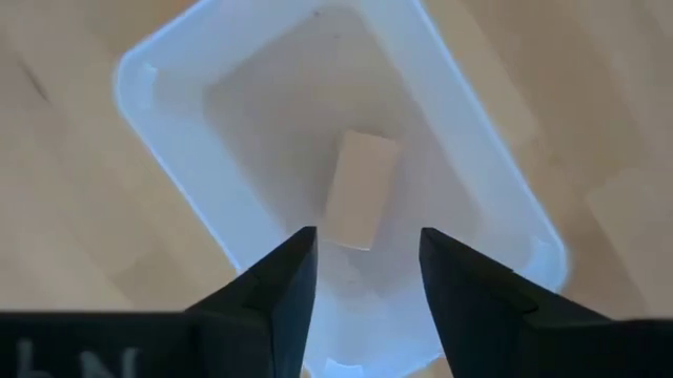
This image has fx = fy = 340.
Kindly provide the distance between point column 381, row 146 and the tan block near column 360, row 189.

0.026 metres

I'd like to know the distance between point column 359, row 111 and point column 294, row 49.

0.053 metres

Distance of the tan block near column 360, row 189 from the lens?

0.185 metres

